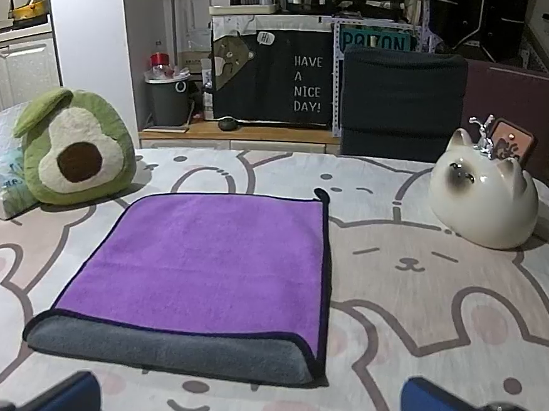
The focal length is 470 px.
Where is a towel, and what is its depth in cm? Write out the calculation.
Position in the image: (203, 278)
Edge pixels: (74, 274), (331, 290)
Apparent size = sqrt((331 - 74)^2 + (290 - 274)^2) = 257 px
Physical size: about 29.8 cm
Distance = focal length * physical size / apparent size = 470 * 29.8 / 257 = 54.5 cm
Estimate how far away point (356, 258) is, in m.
0.551
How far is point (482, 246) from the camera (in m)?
0.563
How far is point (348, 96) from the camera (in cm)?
127.3
